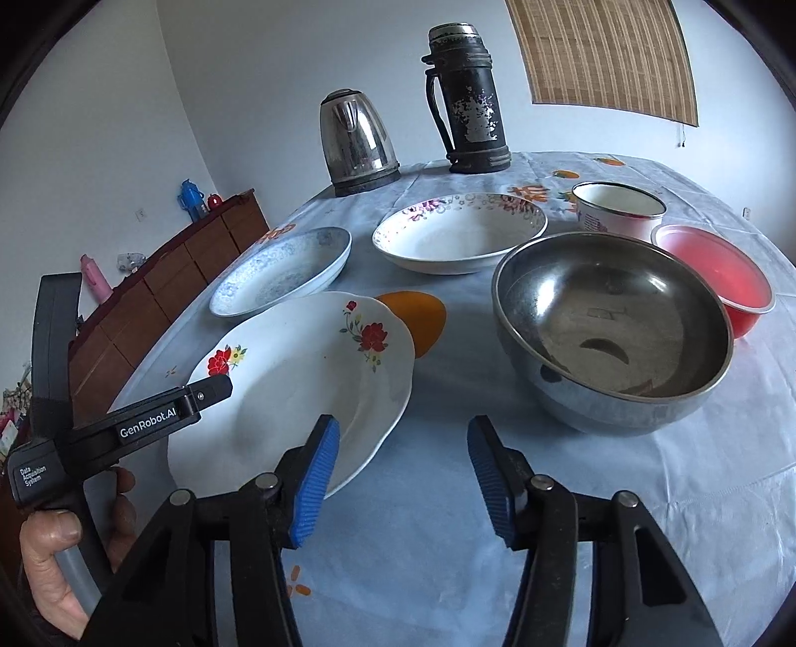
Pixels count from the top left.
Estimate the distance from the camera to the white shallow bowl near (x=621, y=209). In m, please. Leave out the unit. 0.26
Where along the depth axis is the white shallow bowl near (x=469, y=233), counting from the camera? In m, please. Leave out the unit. 0.32
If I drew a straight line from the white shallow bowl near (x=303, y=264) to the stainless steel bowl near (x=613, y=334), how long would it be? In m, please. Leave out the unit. 0.34
